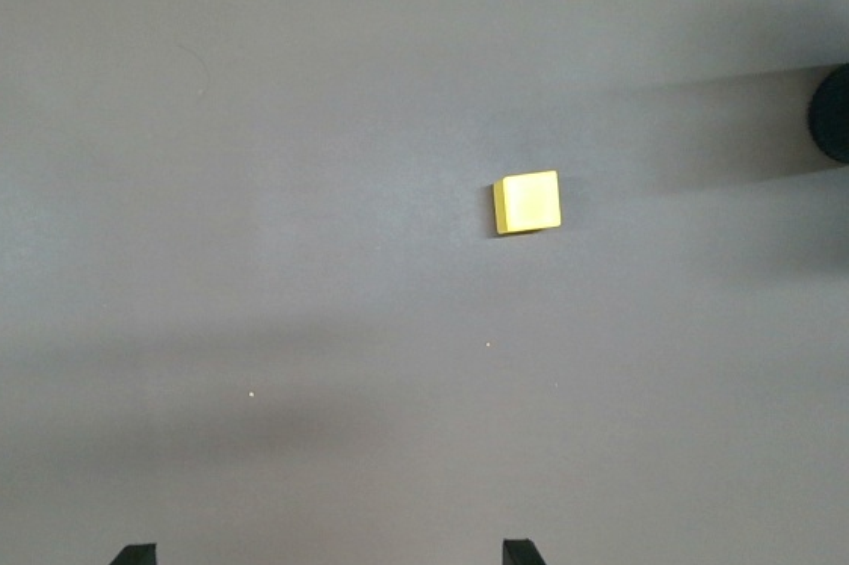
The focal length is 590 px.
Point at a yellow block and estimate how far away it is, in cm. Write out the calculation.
Location: (527, 197)
Opposite edges: (496, 206), (557, 199)
Apparent span = sqrt((557 - 496)^2 + (206 - 199)^2) = 61 px
Physical span: about 5.5 cm
Distance = focal length * physical span / apparent span = 590 * 5.5 / 61 = 53.2 cm
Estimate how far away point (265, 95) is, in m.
0.557
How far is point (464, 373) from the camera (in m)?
0.597
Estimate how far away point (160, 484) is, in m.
0.617
